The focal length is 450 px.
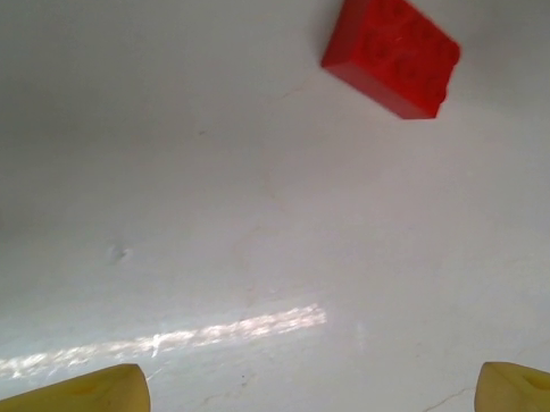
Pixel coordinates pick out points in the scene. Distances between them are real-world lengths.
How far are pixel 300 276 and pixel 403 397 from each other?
0.318 ft

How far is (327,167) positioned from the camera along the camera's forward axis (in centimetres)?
17.8

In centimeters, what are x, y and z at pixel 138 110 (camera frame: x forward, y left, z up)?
(14.2, 4.2, 2.9)

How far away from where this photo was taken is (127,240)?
14.6 centimetres

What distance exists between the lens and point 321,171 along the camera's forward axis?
0.176m

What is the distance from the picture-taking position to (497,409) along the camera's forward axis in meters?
0.080

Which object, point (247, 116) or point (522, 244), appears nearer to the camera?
point (247, 116)

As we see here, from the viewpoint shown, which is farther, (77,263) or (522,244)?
(522,244)

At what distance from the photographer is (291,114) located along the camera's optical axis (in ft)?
0.547

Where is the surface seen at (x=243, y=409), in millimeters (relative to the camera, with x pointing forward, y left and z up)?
(176, 12, -81)

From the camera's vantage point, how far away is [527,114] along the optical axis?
23.2 cm

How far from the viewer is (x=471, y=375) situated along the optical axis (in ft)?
0.795

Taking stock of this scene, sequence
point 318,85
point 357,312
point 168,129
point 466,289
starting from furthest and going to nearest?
1. point 466,289
2. point 357,312
3. point 318,85
4. point 168,129

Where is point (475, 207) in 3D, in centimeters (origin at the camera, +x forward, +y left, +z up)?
(22.2, -10.3, -0.1)

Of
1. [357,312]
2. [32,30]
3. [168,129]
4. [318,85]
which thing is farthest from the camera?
[357,312]

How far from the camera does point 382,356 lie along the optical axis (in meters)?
0.207

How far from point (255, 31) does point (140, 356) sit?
11.8cm

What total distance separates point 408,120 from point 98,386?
0.524ft

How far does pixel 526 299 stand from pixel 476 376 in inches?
2.22

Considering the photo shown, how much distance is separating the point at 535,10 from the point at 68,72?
22.2cm

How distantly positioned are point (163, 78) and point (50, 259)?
65mm

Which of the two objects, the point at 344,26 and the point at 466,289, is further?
the point at 466,289

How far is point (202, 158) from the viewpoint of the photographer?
6.04 inches
